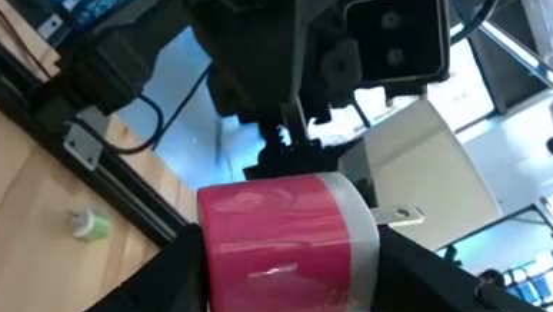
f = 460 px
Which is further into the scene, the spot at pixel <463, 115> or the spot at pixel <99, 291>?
the spot at pixel <463, 115>
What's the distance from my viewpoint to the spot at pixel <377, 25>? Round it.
~9 inches
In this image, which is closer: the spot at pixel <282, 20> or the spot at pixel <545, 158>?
the spot at pixel <282, 20>
